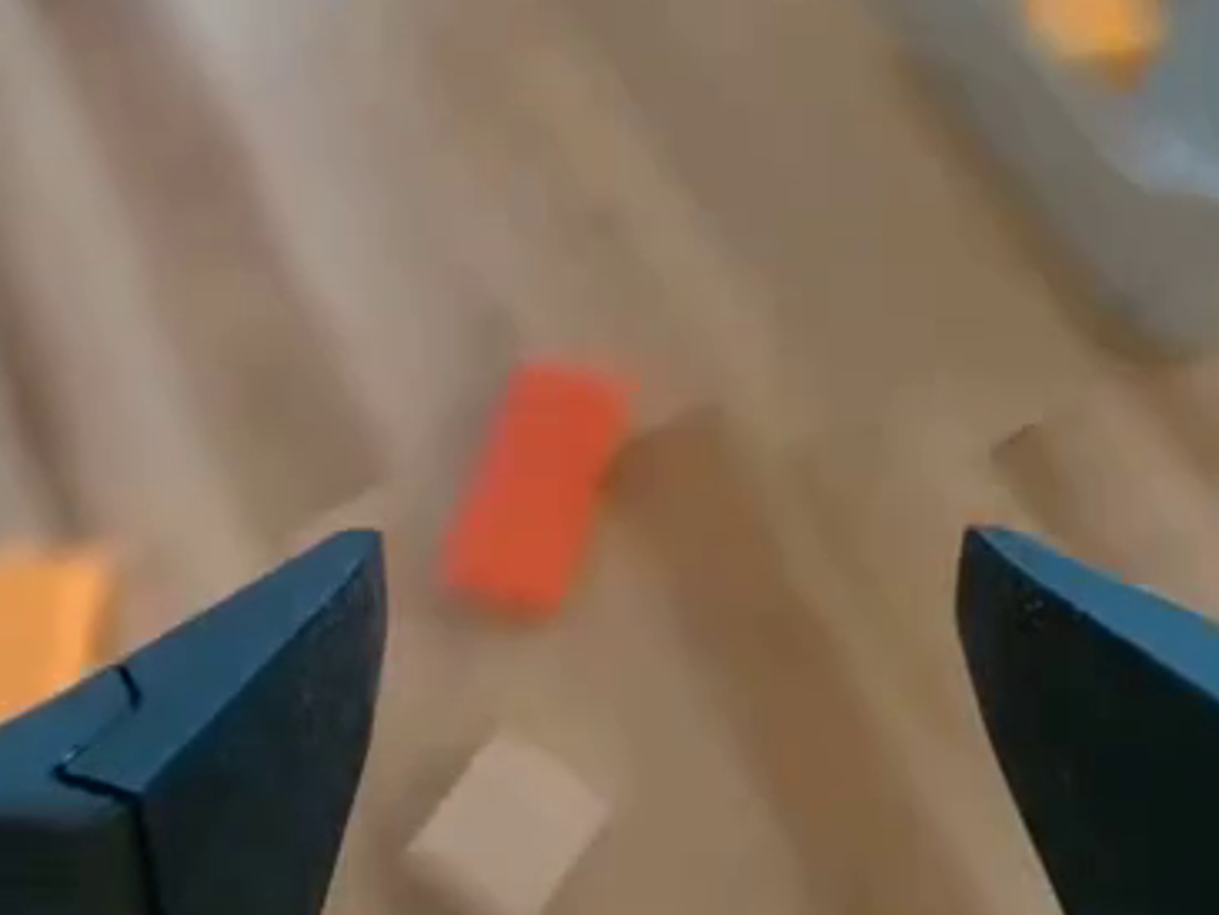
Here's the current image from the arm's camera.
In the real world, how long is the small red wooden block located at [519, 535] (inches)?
It measures roughly 2.4 in.
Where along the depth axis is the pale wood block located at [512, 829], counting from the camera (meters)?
Around 0.251 m.
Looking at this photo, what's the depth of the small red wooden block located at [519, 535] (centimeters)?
It's roughly 25.8 cm from the lens.
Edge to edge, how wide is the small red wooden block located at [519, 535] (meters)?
It measures about 0.030 m.
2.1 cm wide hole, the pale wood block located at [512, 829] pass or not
No.
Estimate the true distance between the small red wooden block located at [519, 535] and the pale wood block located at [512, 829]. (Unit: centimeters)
Straight line: 6.8 cm.
